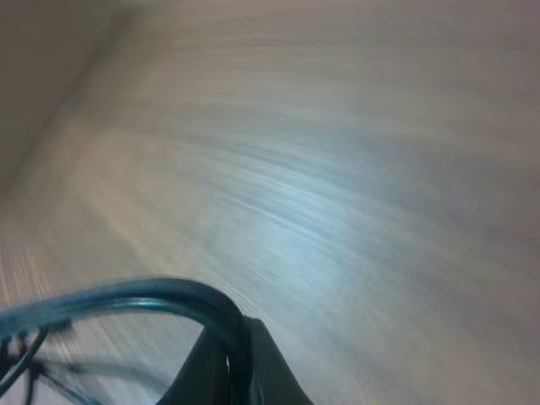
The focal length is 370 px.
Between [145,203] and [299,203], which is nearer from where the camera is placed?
[299,203]

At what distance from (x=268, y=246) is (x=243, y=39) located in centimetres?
28.6

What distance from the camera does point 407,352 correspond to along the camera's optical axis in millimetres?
216

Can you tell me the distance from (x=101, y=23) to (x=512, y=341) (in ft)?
2.96

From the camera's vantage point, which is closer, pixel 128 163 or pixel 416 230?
pixel 416 230

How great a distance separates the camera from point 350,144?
11.73 inches

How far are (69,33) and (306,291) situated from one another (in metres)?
0.79

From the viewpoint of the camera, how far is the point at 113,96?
0.61 metres

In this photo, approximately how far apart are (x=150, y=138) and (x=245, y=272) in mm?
269

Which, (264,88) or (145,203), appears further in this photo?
(145,203)

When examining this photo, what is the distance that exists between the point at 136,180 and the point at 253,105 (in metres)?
0.18

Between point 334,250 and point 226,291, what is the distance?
0.10 m

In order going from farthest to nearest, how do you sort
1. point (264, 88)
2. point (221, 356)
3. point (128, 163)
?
1. point (128, 163)
2. point (264, 88)
3. point (221, 356)

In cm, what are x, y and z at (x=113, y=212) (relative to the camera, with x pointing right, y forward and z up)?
(-20.2, 45.5, -1.2)

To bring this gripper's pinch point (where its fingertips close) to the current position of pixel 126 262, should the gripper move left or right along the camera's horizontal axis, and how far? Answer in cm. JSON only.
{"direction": "left", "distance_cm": 15.2}

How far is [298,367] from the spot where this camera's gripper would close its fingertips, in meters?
0.17

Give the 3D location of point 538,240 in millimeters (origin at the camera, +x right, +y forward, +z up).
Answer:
(143, 206, -20)

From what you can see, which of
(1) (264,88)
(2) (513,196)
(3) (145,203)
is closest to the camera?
(2) (513,196)

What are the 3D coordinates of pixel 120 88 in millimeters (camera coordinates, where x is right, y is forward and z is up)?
(-259, 612, 199)

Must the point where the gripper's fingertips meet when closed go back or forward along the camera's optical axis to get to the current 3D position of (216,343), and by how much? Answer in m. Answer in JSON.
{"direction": "back", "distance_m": 0.019}

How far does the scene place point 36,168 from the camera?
68.6cm

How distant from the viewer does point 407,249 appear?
240 mm

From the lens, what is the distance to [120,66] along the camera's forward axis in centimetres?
65.3

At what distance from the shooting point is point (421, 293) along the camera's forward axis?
22.5 cm

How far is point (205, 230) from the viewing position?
0.35 m

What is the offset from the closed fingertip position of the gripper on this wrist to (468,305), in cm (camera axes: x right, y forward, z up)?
(11.7, 11.5, -2.2)

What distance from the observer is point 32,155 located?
732mm
